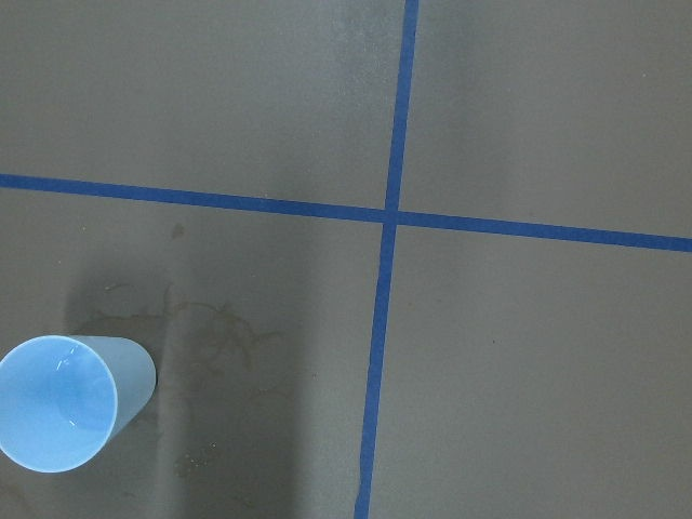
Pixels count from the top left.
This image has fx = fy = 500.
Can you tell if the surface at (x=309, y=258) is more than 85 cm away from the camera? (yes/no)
No
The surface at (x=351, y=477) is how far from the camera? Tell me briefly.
35.8 cm from the camera.
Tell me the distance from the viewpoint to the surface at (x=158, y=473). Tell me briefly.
Approximately 36.2 cm.
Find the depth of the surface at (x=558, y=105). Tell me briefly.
Depth: 36.5 cm.
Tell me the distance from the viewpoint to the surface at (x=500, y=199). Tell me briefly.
About 36.3 cm.
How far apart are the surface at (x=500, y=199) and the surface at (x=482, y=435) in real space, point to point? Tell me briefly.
Somewhere around 17.0 cm.
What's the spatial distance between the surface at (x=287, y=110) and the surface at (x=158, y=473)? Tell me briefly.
~28.1 cm
